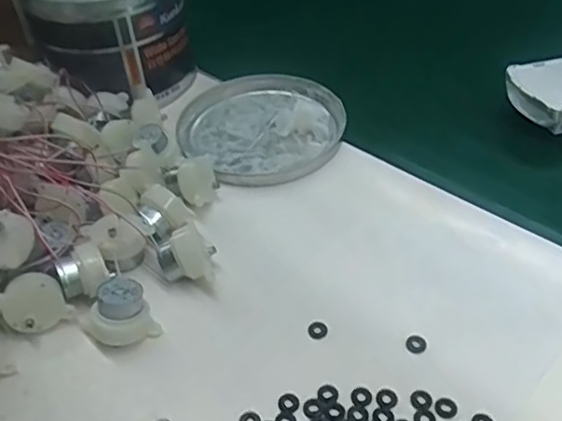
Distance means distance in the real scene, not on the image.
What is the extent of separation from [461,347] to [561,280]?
0.081 metres

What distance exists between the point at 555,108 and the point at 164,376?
32.3cm

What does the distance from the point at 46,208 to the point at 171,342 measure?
119mm

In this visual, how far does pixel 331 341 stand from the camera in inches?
12.92

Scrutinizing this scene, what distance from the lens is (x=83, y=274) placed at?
1.114ft

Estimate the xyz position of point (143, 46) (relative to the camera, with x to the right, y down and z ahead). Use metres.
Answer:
(-0.108, -0.130, 0.471)

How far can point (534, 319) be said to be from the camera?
32.8cm

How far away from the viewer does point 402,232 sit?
0.382m

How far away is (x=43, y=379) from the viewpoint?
323 mm

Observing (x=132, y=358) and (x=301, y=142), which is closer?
(x=132, y=358)

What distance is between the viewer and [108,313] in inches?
12.67

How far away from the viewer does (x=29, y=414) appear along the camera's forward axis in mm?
306

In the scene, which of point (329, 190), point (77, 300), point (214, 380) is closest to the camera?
point (214, 380)

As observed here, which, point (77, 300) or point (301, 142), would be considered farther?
point (301, 142)

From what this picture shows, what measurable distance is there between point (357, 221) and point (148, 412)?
0.173 meters

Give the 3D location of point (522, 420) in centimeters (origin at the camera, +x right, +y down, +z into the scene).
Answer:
(11.7, 10.1, 28.7)

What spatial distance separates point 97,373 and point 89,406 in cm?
2.1

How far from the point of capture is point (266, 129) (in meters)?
0.474

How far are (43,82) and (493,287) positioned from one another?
0.333m

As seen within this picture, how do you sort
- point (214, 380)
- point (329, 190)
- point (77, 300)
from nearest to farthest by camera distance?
1. point (214, 380)
2. point (77, 300)
3. point (329, 190)

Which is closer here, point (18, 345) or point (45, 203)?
point (18, 345)

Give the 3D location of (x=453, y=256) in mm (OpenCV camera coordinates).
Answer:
(106, 28, 367)

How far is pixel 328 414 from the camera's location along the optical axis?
296 millimetres
